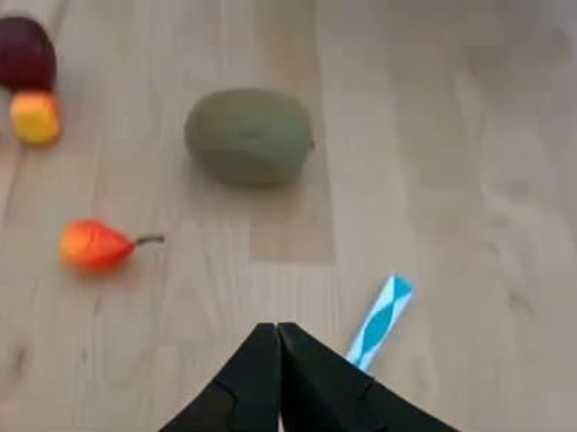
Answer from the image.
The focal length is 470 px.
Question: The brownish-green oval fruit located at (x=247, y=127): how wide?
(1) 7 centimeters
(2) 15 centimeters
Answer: (1)

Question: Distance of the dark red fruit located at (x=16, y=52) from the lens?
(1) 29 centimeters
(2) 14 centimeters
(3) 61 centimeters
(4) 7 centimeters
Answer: (1)

